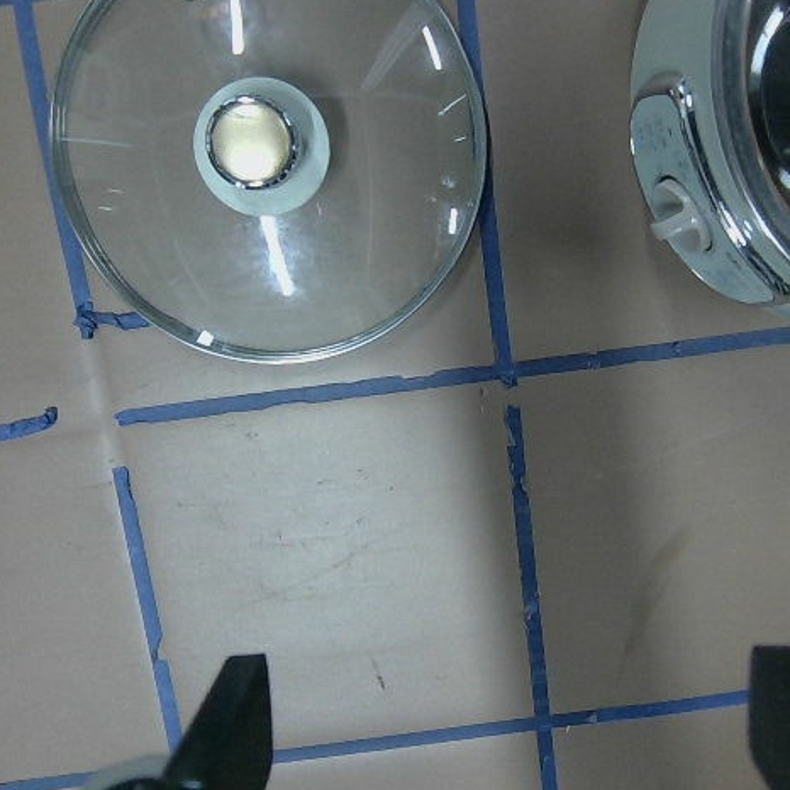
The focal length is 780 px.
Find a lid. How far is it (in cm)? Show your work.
Pixel: (150, 234)
Edges: (55, 172), (485, 172)
Apparent span = 485 − 55 = 430 px
Physical span ≈ 23.8 cm
Distance = focal length × physical span / apparent span = 780 × 23.8 / 430 = 43.2 cm
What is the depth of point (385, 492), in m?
0.480
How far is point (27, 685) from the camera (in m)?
0.497
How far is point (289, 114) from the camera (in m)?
0.399
